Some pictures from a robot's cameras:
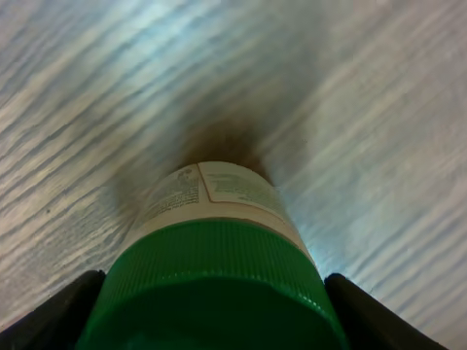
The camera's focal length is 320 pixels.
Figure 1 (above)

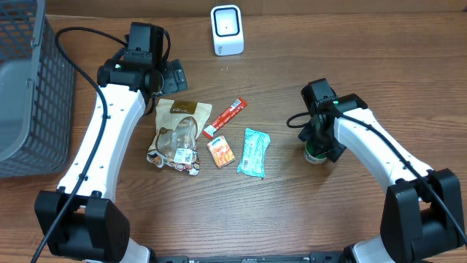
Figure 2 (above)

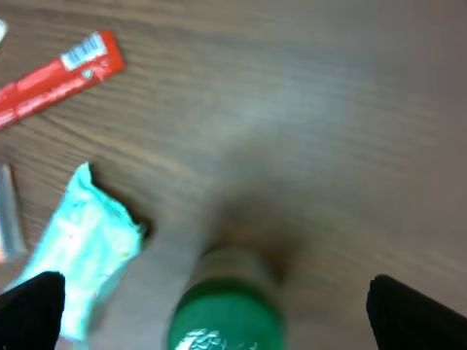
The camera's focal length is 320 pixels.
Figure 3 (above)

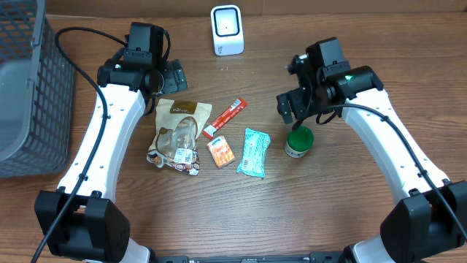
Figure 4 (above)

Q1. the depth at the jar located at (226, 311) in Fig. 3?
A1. approximately 158 mm

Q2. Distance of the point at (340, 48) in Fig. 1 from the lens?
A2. approximately 137 mm

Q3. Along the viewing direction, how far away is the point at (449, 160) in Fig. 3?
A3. approximately 235 mm

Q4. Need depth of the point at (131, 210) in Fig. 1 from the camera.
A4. approximately 147 mm

